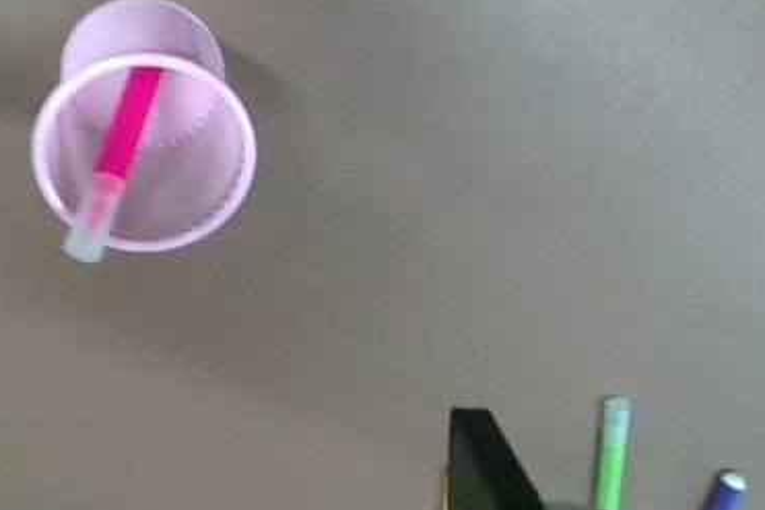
Operator: Determine the lateral and vertical displacement of the end effector required to align it with the pink marker near (85, 240) in the gripper's own frame. Answer in millimeters.
Robot: Left by 63 mm, up by 13 mm.
Operator: What's the distance between the gripper's fingertips and the pink cup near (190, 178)? Answer in millimeters.
Robot: About 227 mm.
Operator: What is the forward (approach-axis) distance from the jaw tips to the pink marker near (85, 240)? Answer in millimeters.
Robot: About 166 mm.
